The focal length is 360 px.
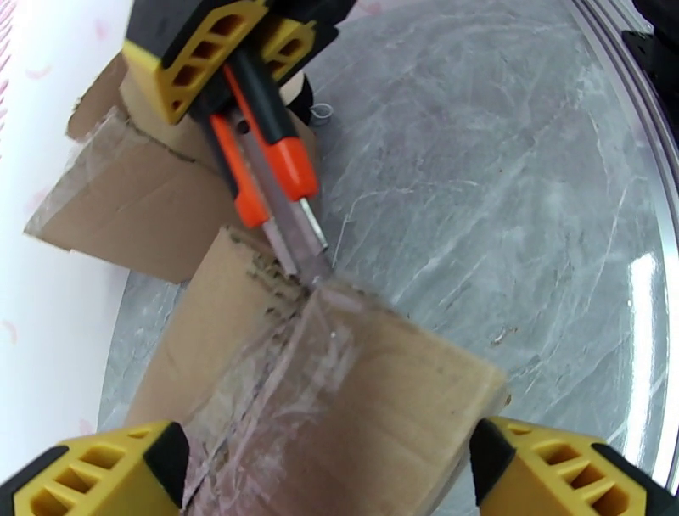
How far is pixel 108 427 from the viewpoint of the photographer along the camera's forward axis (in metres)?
0.433

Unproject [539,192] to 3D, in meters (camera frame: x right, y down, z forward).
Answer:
(0.168, -0.059, 0.247)

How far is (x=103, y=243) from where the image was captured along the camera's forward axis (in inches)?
11.97

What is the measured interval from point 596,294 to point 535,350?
62 millimetres

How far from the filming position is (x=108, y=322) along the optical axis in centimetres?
49.8

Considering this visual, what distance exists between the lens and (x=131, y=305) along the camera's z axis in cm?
49.4

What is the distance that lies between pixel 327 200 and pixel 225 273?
0.230 meters

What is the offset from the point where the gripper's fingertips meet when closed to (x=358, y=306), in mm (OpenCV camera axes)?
(6, -36, 22)

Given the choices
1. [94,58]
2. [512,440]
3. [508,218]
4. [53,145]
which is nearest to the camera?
[512,440]

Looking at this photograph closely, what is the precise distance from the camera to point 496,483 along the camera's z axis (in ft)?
0.236

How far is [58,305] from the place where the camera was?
1.387 feet

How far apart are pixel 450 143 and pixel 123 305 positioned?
0.525 metres

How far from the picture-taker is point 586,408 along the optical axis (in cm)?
17.5

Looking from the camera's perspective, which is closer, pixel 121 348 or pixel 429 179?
pixel 429 179

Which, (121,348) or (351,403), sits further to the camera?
(121,348)

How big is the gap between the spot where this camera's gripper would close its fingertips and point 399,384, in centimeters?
2.3

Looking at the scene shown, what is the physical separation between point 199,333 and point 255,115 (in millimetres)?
91

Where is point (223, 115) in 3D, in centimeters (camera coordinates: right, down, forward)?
(-3.9, -5.4, 11.7)

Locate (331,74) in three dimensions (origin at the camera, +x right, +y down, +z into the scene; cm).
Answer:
(0.0, -26.5, 44.4)

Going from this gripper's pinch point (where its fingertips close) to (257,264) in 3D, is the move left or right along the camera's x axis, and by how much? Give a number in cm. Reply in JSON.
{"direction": "left", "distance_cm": 3.0}

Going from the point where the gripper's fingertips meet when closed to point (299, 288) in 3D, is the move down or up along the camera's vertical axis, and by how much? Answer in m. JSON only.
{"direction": "up", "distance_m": 0.041}

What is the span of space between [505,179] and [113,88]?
0.374m

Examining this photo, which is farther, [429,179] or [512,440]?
[429,179]

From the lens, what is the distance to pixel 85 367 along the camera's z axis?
0.452 meters

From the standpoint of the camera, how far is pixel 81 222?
25.5 cm

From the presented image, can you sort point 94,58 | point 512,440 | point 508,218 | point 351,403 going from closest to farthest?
point 512,440 → point 351,403 → point 508,218 → point 94,58

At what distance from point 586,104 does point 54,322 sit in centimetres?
73.2
